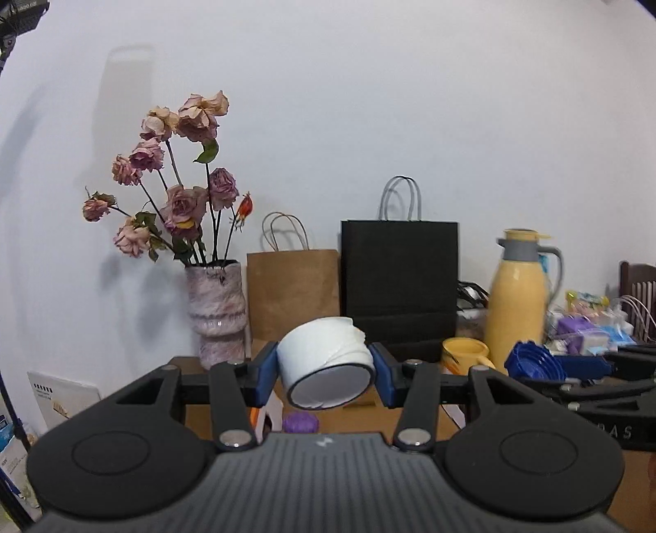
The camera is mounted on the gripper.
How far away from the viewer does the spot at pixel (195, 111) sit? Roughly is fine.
36 centimetres

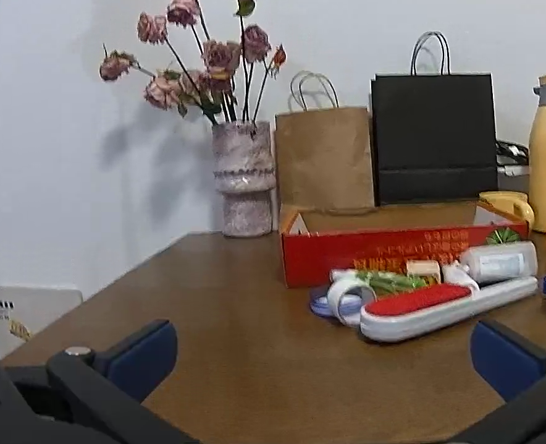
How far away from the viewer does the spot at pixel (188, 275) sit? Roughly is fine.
70 centimetres

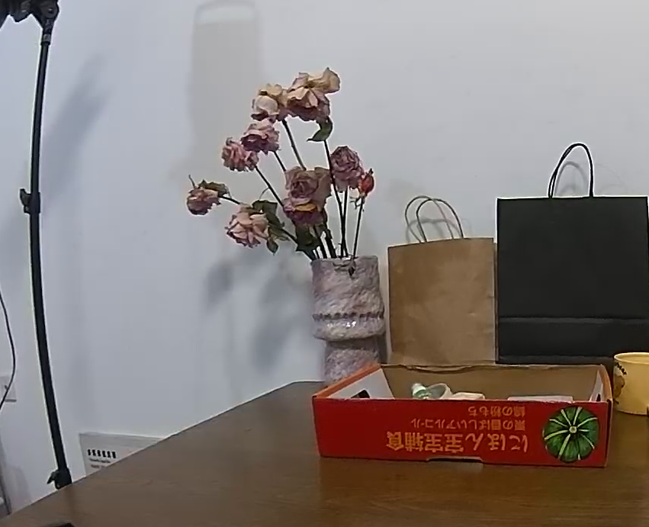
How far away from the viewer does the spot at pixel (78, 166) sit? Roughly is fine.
151 centimetres

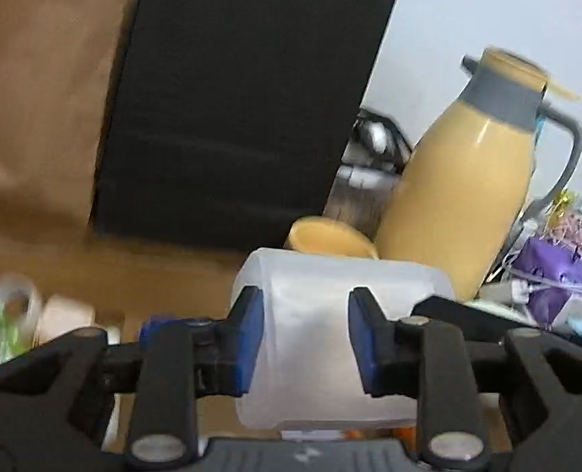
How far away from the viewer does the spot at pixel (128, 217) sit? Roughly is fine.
54 centimetres

